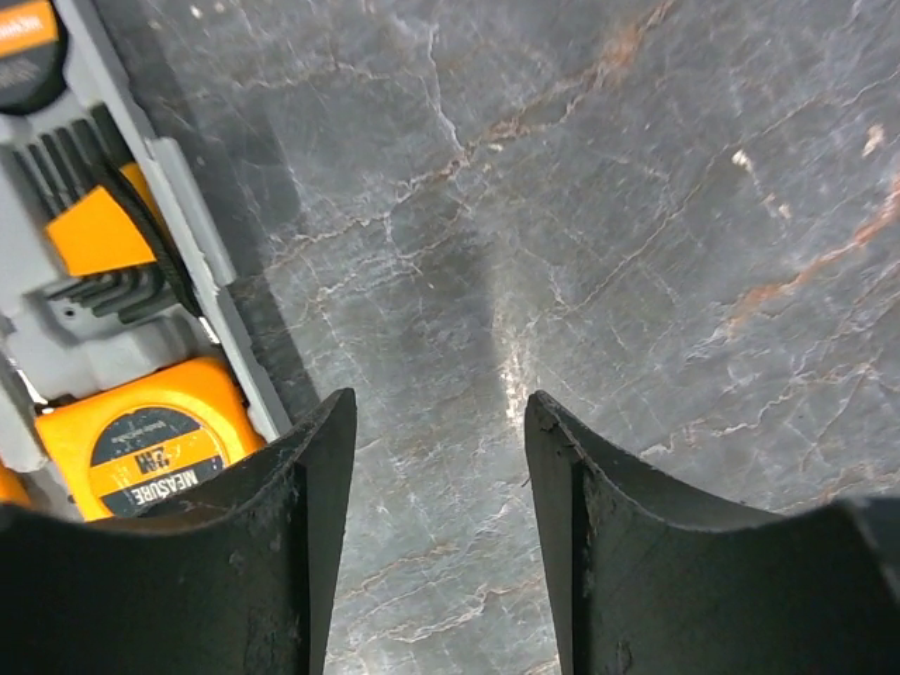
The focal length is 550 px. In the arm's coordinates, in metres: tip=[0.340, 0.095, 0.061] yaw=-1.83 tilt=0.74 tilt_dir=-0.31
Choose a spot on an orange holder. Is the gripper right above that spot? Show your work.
Orange holder: pixel (106, 232)
Spot straight below the gripper: (434, 370)
Error right in the picture ≈ -0.097 m
Error up in the picture ≈ 0.048 m
Picture right, in the arm's axes = (cos(yaw), sin(yaw)) = (cos(-1.83), sin(-1.83)) = (-0.256, -0.967)
Picture up, in the arm's axes = (-sin(yaw), cos(yaw)) = (0.967, -0.256)
Move = error right · picture right + error up · picture up = -0.097 · (-0.256, -0.967) + 0.048 · (0.967, -0.256) = (0.071, 0.082) m
Goal = tip + move = (0.340, 0.095) + (0.071, 0.082) = (0.411, 0.177) m
Length of the move = √(0.071² + 0.082²) = 0.108 m
Lined up (within 0.02 m)? 0.108 ≥ 0.02, so no
